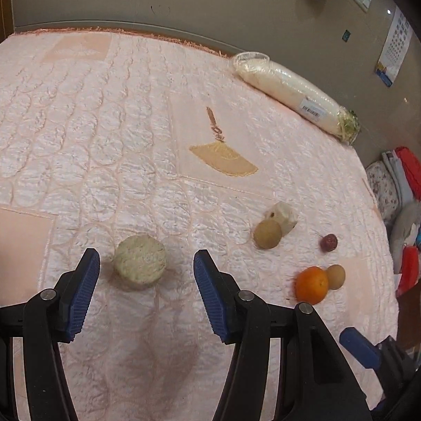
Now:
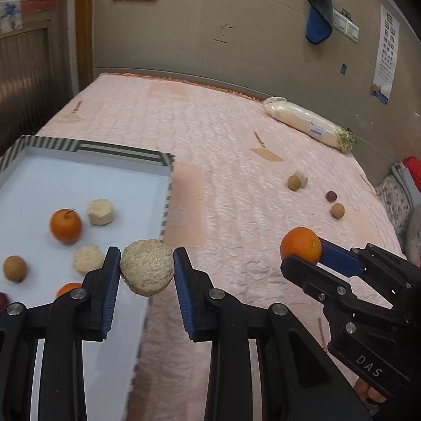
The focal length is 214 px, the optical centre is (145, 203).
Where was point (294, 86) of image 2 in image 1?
[280, 45]
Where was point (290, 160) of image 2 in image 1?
[268, 166]
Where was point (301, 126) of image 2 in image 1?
[290, 99]
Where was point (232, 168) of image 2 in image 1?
[129, 212]
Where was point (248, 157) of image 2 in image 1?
[179, 172]
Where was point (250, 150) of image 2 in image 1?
[189, 151]
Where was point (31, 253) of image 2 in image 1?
out of view
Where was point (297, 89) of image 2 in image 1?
[283, 48]
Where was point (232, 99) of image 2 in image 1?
[184, 52]
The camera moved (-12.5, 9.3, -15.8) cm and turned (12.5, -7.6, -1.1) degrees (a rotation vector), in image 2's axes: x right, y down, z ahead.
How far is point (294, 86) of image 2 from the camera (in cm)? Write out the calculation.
Same point in image 1: (280, 45)
Lens distortion: too large to triangulate
Depth ≈ 60.1 cm
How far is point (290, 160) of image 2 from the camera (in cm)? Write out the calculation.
Same point in image 1: (268, 166)
Lens distortion: too large to triangulate
Depth ≈ 35.0 cm
